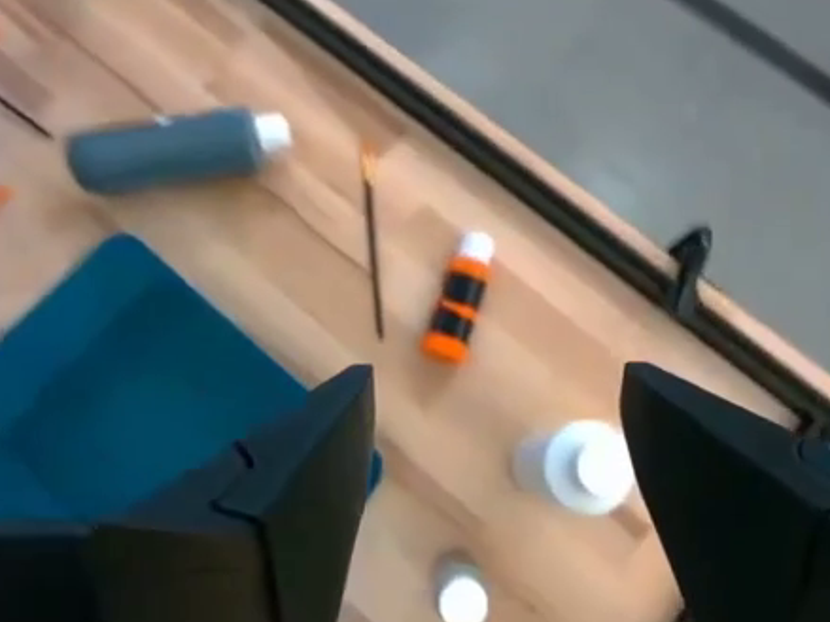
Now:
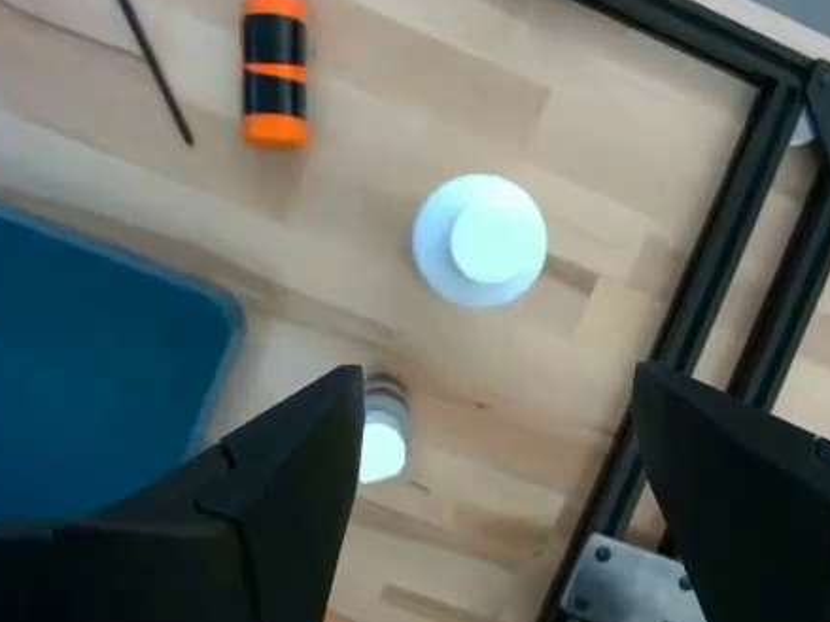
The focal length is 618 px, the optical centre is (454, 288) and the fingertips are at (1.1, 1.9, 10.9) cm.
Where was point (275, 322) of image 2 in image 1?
[393, 485]
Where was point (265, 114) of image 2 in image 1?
[444, 335]
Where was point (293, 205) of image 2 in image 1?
[436, 402]
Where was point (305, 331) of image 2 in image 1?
[413, 500]
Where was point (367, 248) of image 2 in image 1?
[478, 450]
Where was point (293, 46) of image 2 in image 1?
[476, 296]
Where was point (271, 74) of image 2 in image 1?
[455, 310]
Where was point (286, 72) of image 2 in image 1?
[466, 312]
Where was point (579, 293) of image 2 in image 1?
[631, 537]
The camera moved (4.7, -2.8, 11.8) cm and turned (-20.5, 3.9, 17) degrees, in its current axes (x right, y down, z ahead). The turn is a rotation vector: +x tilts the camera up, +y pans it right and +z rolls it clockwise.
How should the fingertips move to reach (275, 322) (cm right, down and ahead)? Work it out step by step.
In image 1: (393, 485)
Lens distortion: small
With the camera's turn undone = (393, 485) rotated by (20.5, -3.9, -17) degrees = (380, 276)
Disparity in x = 380 − 275 = 105 px
Pixels from centre = 380 − 454 = -74 px
Depth = (focal length × move right − pixels from centre × move ahead) ÷ disparity = (618 × 4.7 − (-74) × 11.8) ÷ 105 = (2904.6 − (-873.2)) ÷ 105 = 3777.8 ÷ 105 = 36.0 cm
Right of the camera = (x − centre x) × depth ÷ focal length = (275 − 454) × 36.0 ÷ 618 = -10.4 cm
Down from the camera = (y − centre y) × depth ÷ focal length = (322 − 288) × 36.0 ÷ 618 = 2.0 cm
From the fingertips = (right, down, depth) − fingertips = (-10.4, 2.0, 36.0) − (1.1, 1.9, 10.9) = (-11.5, 0.1, 25.1) cm
Between the fingers? no
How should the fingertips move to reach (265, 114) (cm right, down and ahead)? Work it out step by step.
In image 1: (444, 335)
Lens distortion: small
With the camera's turn undone = (444, 335) rotated by (20.5, -3.9, -17) degrees = (382, 120)
Disparity in x = 382 − 265 = 117 px
Pixels from centre = 382 − 454 = -72 px
Depth = (focal length × move right − pixels from centre × move ahead) ÷ disparity = (618 × 4.7 − (-72) × 11.8) ÷ 117 = (2904.6 − (-849.6)) ÷ 117 = 3754.2 ÷ 117 = 32.1 cm
Right of the camera = (x − centre x) × depth ÷ focal length = (265 − 454) × 32.1 ÷ 618 = -9.8 cm
Down from the camera = (y − centre y) × depth ÷ focal length = (114 − 288) × 32.1 ÷ 618 = -9.0 cm
From the fingertips = (right, down, depth) − fingertips = (-9.8, -9.0, 32.1) − (1.1, 1.9, 10.9) = (-10.9, -10.9, 21.2) cm
Between the fingers? no
